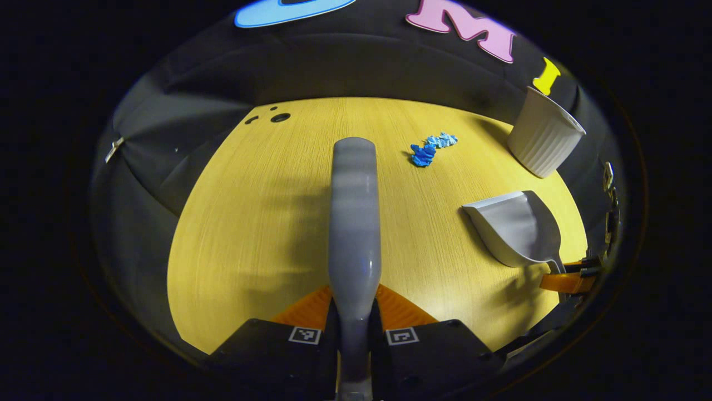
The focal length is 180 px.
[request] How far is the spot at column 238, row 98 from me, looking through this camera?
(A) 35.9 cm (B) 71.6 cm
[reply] (A) 35.9 cm
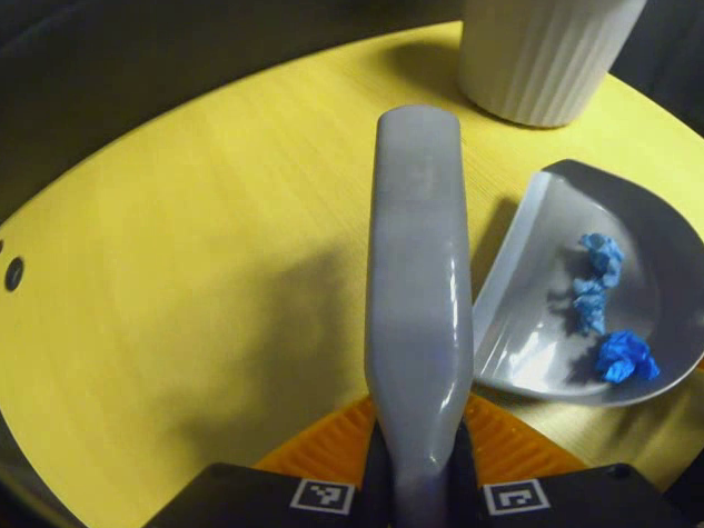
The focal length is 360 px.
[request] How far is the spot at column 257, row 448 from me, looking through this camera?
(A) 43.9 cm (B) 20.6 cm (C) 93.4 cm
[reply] (B) 20.6 cm
